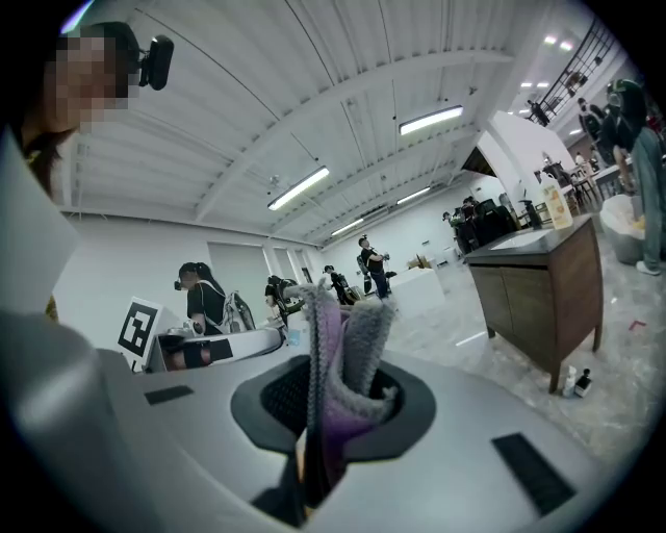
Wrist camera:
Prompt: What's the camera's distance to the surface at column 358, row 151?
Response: Approx. 2.37 meters.

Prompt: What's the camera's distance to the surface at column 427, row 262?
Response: Approx. 4.75 meters.

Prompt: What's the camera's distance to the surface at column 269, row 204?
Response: Approx. 2.41 meters.

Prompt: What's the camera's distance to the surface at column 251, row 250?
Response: Approx. 3.28 meters.

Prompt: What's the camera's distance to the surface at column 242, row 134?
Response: Approx. 1.33 meters.

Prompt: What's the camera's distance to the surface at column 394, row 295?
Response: Approx. 2.40 meters.

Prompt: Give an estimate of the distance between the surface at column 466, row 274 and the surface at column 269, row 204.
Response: Approx. 4.12 meters.

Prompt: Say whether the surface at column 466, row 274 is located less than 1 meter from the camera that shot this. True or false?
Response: False.

